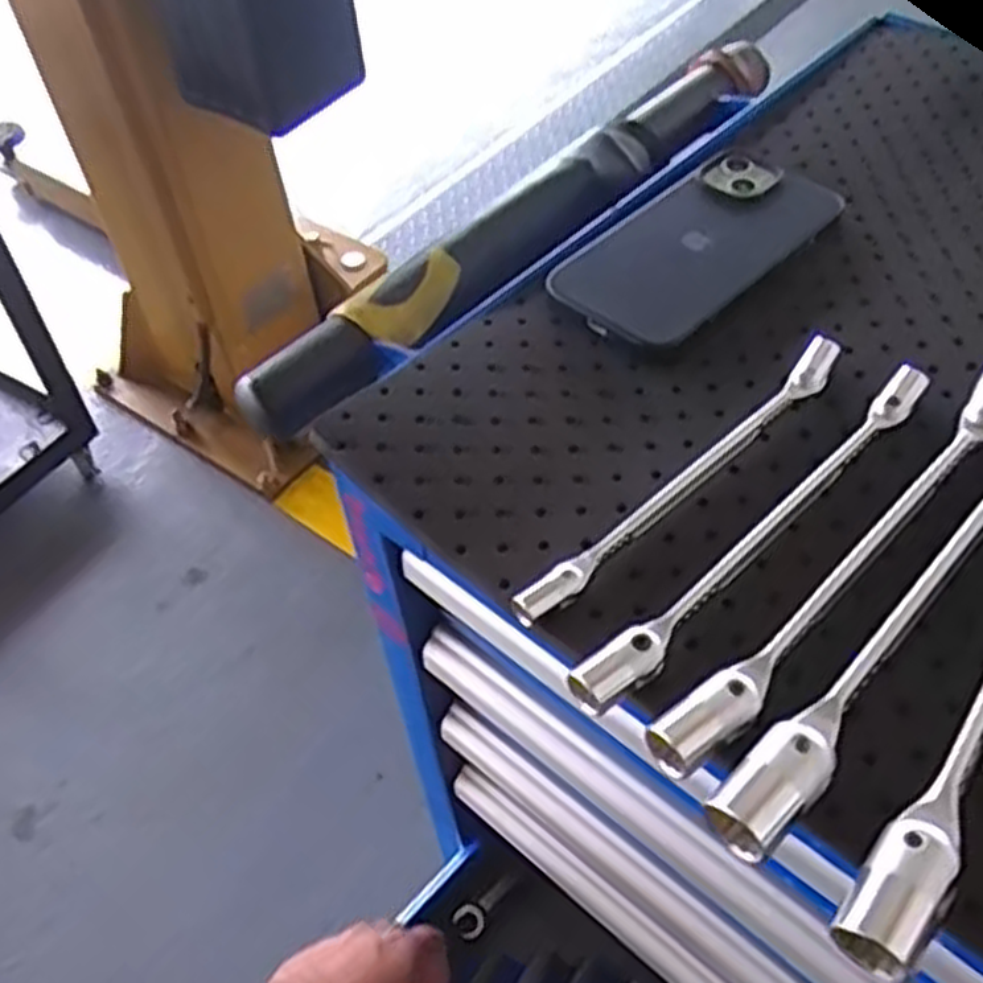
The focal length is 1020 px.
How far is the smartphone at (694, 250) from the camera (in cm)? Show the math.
Edges: (587, 325), (804, 176)
Real size across the view ≈ 12.6 cm
Size in the image = sqrt((804 - 587)^2 + (325 - 176)^2) = 263 px
Distance = focal length * real size / size in the image = 1020 * 12.6 / 263 = 48.9 cm
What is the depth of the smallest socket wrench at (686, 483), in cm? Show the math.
Edges: (519, 620), (838, 345)
Real size across the view ≈ 16.4 cm
Size in the image = sqrt((838 - 519)^2 + (620 - 345)^2) = 421 px
Distance = focal length * real size / size in the image = 1020 * 16.4 / 421 = 39.7 cm
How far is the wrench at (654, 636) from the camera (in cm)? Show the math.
Edges: (583, 701), (929, 382)
Real size across the view ≈ 17.5 cm
Size in the image = sqrt((929 - 583)^2 + (701 - 382)^2) = 471 px
Distance = focal length * real size / size in the image = 1020 * 17.5 / 471 = 37.9 cm
